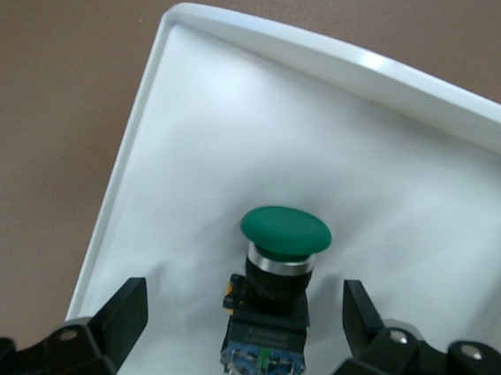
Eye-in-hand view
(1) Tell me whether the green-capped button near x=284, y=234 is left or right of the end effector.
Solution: Right, no doubt.
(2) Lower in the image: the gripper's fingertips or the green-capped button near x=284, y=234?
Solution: In the image, the gripper's fingertips appear lower than the green-capped button near x=284, y=234.
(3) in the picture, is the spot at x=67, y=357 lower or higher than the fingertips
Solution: The spot at x=67, y=357 is lower in the picture.
